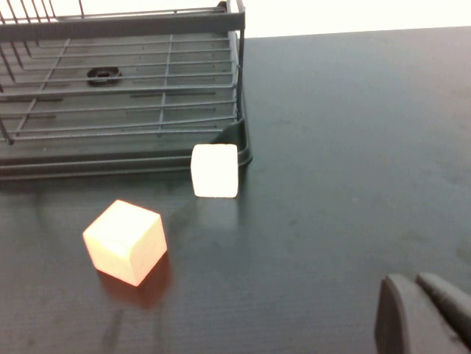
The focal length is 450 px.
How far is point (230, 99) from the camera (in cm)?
49.2
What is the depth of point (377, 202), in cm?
38.3
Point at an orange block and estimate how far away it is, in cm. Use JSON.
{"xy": [124, 240], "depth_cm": 29.7}
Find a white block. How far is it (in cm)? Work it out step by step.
Pixel: (215, 169)
Edges: (214, 144), (214, 197)
Span in pixels = 197 - 144 = 53 px
Actual span: about 4.6 cm
Depth = focal length * actual span / span in pixels = 450 * 4.6 / 53 = 39.1 cm
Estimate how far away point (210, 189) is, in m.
0.386
